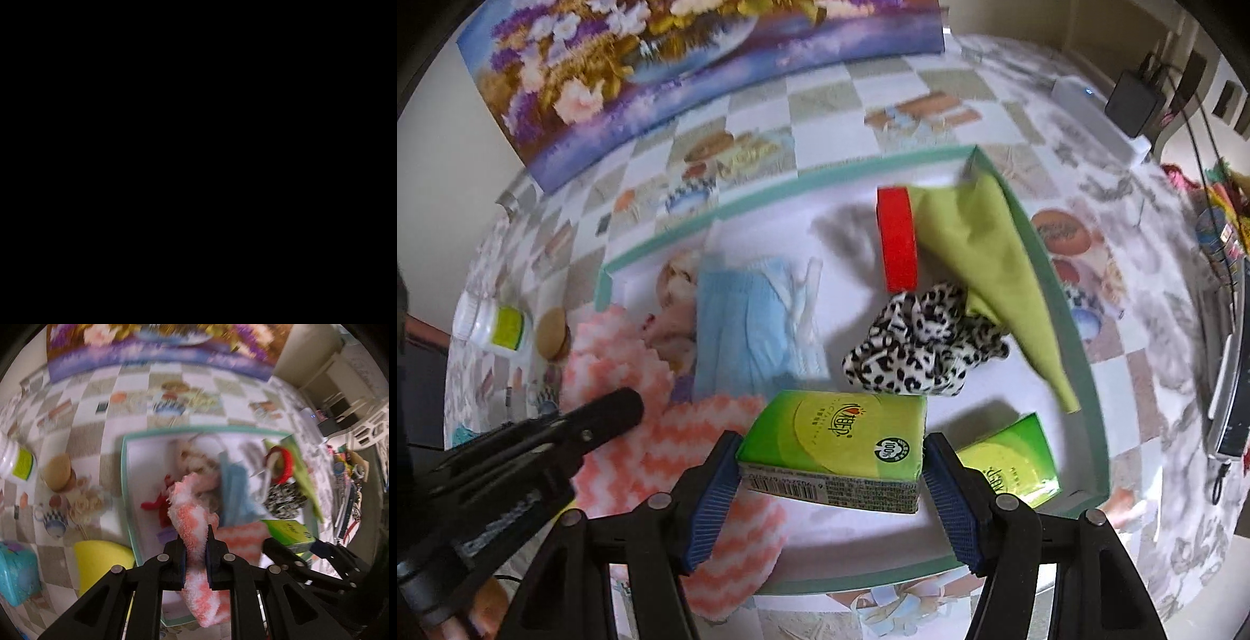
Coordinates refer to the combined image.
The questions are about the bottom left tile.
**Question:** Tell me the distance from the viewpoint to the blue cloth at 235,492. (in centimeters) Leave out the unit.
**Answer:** 15.6

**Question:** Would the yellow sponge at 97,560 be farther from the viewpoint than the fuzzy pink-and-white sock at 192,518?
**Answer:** yes

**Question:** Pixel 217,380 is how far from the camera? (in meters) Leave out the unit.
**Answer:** 0.251

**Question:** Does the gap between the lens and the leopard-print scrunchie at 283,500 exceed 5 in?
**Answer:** yes

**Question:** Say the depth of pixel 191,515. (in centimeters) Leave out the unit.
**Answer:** 9.7

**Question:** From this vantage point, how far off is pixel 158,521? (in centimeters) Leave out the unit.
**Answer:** 16.8

